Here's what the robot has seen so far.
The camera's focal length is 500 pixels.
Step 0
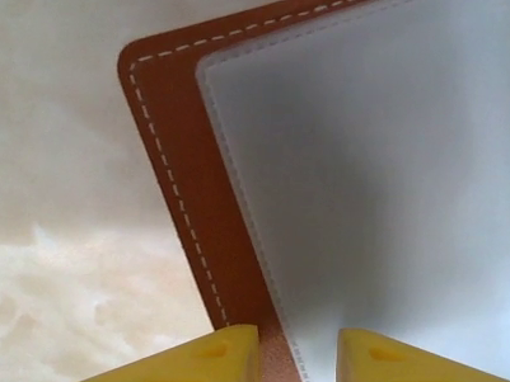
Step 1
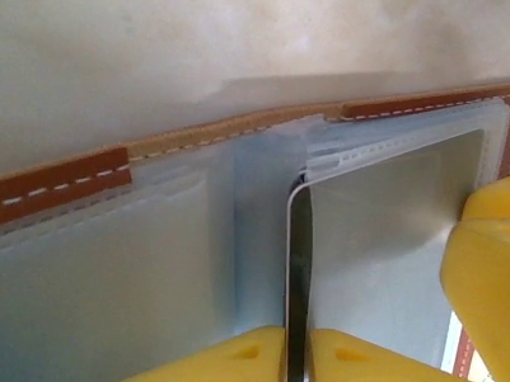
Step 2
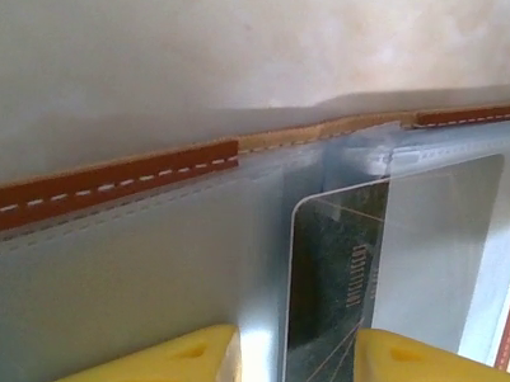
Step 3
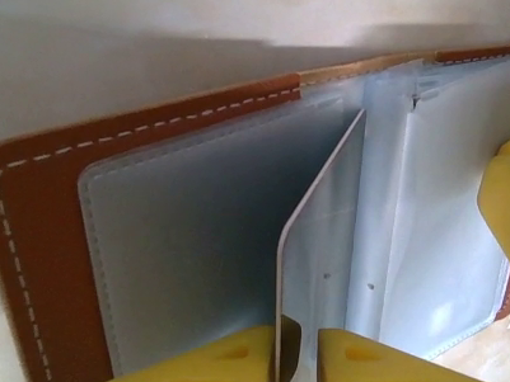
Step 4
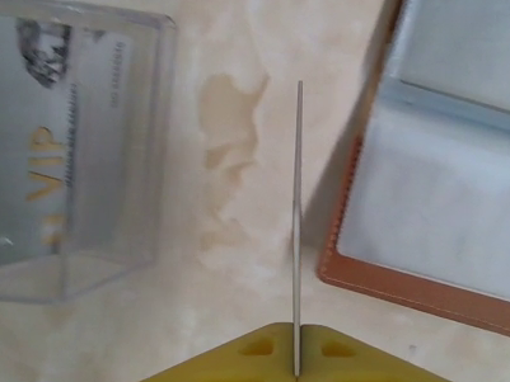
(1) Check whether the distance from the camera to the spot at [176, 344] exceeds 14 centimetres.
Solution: yes
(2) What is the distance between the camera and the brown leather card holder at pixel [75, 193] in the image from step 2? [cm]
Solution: 7.8 centimetres
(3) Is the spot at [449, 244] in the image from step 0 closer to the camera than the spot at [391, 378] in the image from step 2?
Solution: no
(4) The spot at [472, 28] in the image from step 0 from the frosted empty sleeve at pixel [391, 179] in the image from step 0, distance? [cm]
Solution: 3.0 centimetres
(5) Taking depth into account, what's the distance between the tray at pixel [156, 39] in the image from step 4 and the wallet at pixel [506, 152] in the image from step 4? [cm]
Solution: 14.1 centimetres
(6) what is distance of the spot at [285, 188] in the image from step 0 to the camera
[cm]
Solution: 9.4 centimetres
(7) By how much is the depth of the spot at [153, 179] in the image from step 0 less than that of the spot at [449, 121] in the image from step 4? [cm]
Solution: 5.7 centimetres
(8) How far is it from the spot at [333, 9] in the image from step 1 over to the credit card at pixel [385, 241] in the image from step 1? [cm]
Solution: 5.5 centimetres
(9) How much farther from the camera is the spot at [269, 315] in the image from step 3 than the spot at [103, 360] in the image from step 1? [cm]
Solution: 3.1 centimetres
